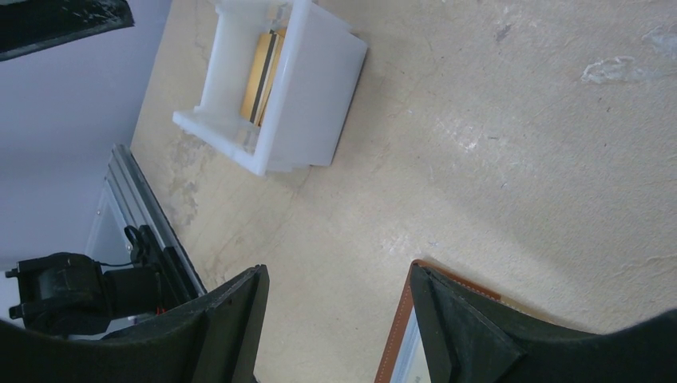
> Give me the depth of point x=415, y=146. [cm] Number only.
24.3
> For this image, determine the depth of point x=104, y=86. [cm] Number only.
54.2
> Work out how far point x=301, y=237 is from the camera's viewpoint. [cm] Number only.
31.3
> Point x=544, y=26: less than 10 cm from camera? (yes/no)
No.
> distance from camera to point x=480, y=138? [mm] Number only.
215
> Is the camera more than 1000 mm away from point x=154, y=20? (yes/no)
No.
